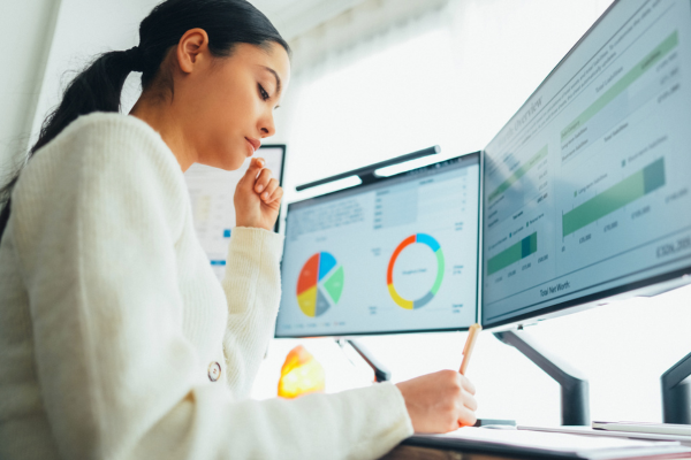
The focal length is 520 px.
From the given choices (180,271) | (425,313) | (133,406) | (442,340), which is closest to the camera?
(133,406)

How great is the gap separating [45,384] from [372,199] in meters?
0.99

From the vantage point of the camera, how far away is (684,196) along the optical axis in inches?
21.2

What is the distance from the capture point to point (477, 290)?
42.7 inches

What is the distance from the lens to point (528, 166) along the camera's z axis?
3.05 feet

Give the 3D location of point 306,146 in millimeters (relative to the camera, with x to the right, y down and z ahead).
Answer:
(-166, -359, 2236)

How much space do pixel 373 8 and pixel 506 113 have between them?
2.98ft

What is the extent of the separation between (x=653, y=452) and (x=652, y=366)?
2.41 ft

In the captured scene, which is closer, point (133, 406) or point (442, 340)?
point (133, 406)

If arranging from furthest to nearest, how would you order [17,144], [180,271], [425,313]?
[17,144]
[425,313]
[180,271]

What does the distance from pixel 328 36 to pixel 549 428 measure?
1.95 meters

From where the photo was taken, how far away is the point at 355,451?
1.68 feet

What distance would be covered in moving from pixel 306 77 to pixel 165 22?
141cm

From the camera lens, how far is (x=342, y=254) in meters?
1.40

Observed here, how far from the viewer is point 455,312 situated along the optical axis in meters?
1.12

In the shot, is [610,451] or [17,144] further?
[17,144]

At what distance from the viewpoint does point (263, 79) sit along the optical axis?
36.6 inches

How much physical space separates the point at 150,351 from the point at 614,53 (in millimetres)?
690

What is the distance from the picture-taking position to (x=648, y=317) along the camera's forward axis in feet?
3.49

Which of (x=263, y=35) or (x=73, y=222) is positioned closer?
(x=73, y=222)

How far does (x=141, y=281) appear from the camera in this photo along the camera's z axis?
19.2 inches

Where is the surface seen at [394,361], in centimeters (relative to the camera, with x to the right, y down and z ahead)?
(15, 41, 163)

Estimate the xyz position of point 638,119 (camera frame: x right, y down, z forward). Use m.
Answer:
(0.36, -0.14, 0.64)
